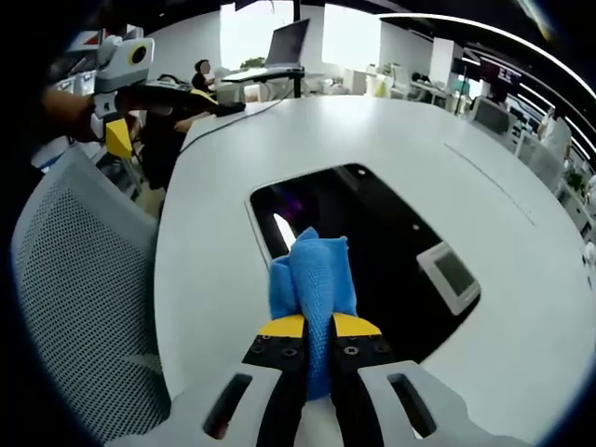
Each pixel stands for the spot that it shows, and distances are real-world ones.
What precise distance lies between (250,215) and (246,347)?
0.126 metres

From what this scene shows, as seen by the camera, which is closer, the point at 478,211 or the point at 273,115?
the point at 478,211

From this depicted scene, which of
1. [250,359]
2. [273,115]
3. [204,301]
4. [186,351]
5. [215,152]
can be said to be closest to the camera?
[250,359]

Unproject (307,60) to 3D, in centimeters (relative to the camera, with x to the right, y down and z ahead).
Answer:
(-5.9, -386.9, 333.5)

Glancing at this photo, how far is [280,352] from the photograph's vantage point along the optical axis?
6.9 centimetres

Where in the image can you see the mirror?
(372, 242)

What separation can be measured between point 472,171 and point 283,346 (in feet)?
1.426

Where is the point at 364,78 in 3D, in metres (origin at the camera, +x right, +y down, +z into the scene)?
(1.229, -3.393, 3.395)

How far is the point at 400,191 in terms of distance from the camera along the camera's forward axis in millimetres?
229

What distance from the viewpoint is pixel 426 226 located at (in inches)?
7.23

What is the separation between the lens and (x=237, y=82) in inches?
20.26

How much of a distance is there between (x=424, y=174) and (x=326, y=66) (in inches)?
195.51

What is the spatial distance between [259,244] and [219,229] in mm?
50

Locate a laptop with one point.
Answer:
[284,45]

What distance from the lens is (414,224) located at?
0.185 metres

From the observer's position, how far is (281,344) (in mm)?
75

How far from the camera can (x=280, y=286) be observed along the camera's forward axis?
0.122 m

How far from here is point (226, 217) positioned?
198 millimetres

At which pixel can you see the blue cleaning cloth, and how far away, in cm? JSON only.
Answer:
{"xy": [312, 275], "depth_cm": 11.8}

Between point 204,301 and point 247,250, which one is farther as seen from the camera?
point 247,250
